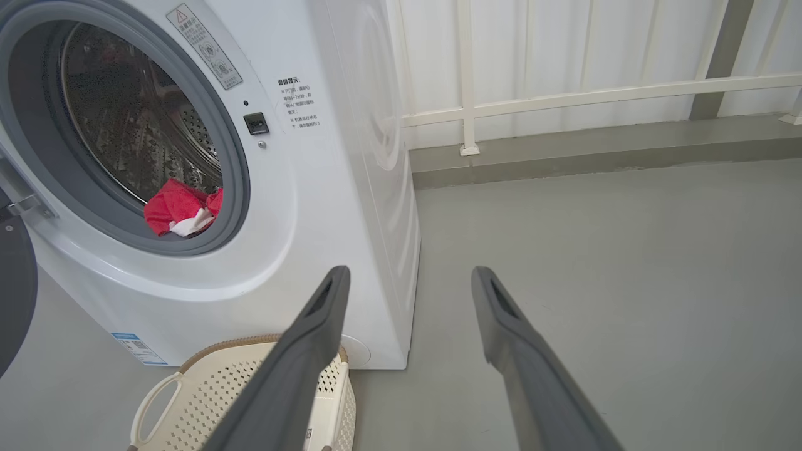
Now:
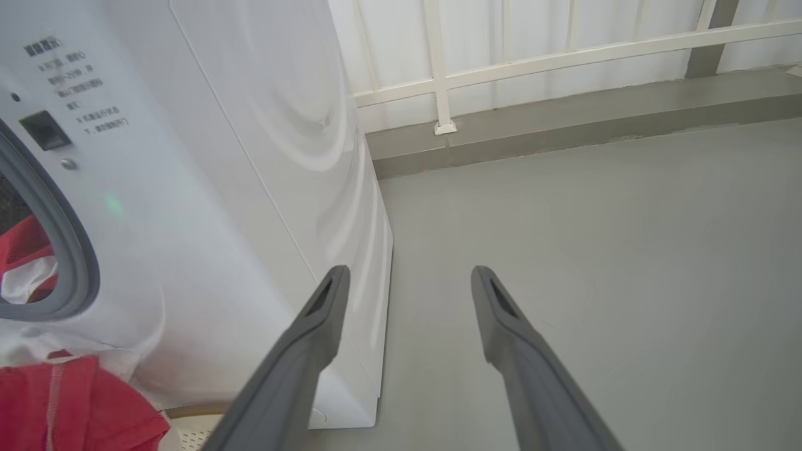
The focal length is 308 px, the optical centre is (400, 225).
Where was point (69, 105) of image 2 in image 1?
[289, 111]
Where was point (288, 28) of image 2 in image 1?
[377, 71]
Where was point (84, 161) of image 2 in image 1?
[274, 144]
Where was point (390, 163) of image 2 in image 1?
[421, 176]
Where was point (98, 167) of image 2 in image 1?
[290, 147]
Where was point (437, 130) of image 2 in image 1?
[462, 152]
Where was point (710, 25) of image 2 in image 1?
[708, 75]
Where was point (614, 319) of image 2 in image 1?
[603, 307]
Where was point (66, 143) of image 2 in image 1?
[266, 131]
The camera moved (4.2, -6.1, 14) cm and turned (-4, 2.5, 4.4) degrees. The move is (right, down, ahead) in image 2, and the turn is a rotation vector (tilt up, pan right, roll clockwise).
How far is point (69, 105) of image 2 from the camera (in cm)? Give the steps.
In image 1: (289, 111)
Lens distortion: too large to triangulate
Depth by eye ≈ 15.4 cm
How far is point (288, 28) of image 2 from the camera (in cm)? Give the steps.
In image 1: (377, 71)
Lens distortion: small
Without the rotation = (377, 71) rotated by (4, -2.5, -4.4) degrees = (349, 45)
Parallax in x = 349 − 288 = 61 px
Pixels from centre = 349 − 400 = -51 px
Depth = (focal length × move right − pixels from centre × move ahead) / parallax = (308 × 4.2 − (-51) × 14) / 61 = (1293.6 − (-714)) / 61 = 2007.6 / 61 = 32.9 cm
